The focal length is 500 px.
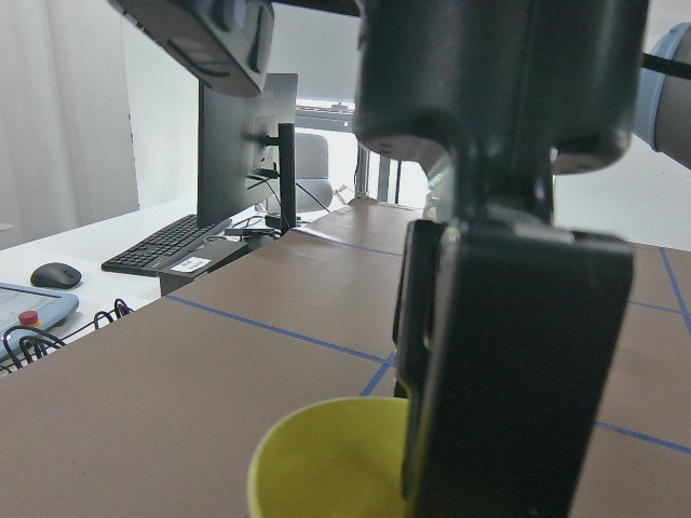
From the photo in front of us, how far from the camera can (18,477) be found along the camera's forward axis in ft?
1.529

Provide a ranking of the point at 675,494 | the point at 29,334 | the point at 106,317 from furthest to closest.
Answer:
the point at 106,317 > the point at 29,334 > the point at 675,494

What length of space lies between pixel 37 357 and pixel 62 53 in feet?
5.200

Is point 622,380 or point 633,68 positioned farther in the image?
point 622,380

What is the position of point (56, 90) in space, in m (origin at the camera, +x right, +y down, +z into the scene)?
(-1.100, -0.651, 1.901)

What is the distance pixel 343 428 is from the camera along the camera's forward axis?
15.6cm

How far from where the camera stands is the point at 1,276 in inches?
40.12

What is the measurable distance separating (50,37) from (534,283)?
2.226 metres

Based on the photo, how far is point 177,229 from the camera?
1297 millimetres

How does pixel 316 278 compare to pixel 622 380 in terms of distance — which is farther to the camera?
pixel 316 278

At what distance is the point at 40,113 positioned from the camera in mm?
1948

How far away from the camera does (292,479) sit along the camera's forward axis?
143mm

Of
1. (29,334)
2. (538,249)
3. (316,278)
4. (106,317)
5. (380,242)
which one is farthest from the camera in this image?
(380,242)

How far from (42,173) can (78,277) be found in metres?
1.295

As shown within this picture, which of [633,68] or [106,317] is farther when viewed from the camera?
[106,317]

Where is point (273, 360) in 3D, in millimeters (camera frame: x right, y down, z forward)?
(-96, 134, 672)

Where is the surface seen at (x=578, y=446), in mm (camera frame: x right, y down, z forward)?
(50, 40, 107)

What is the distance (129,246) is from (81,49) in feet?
3.477

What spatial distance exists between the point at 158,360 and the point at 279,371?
16.0 centimetres

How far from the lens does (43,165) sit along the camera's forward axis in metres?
2.022

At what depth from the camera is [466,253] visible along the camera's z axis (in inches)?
3.87

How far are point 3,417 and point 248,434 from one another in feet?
0.876

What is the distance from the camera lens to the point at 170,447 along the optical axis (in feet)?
1.687
